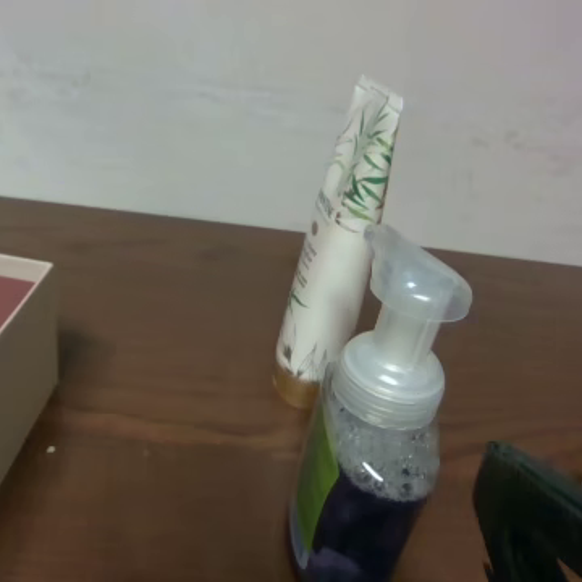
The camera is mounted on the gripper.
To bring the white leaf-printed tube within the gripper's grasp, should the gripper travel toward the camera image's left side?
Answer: no
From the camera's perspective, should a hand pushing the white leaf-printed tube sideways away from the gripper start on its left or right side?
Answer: left
